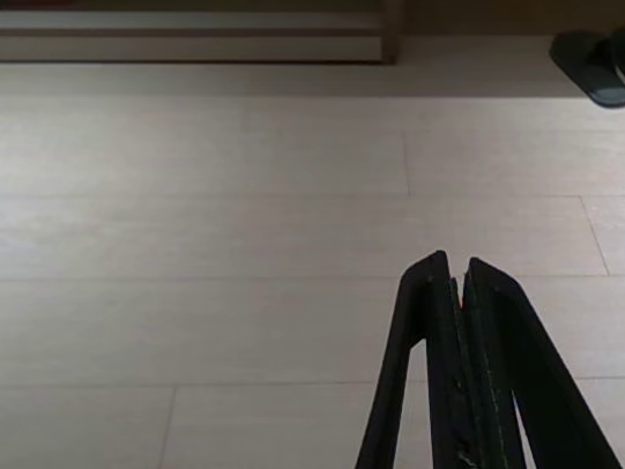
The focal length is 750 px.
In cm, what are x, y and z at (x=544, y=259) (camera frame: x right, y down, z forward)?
(34.9, 3.6, 109.0)

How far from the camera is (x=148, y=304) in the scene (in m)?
1.055

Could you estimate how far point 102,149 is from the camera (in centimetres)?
135.8

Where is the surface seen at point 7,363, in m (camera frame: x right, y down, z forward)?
(-0.384, 0.166, 0.986)

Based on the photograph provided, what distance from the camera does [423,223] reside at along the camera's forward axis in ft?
3.825

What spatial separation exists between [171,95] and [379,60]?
1.383 ft

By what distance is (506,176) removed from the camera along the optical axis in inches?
49.43

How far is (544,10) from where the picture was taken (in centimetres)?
172.9

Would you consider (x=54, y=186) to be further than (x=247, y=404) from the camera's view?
Yes

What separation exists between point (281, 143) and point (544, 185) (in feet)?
1.525

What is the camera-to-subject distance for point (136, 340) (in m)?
1.006

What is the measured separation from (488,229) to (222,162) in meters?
0.469

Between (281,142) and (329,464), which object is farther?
(281,142)

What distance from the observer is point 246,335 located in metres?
0.999

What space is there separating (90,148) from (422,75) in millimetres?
648

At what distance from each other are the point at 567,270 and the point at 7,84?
3.663 feet

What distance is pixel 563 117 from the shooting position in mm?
1392

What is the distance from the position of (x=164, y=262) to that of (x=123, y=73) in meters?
0.590

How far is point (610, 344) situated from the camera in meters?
0.952

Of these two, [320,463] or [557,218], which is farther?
[557,218]

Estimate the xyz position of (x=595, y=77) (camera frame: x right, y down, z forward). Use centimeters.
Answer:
(56.7, -31.4, 146.6)
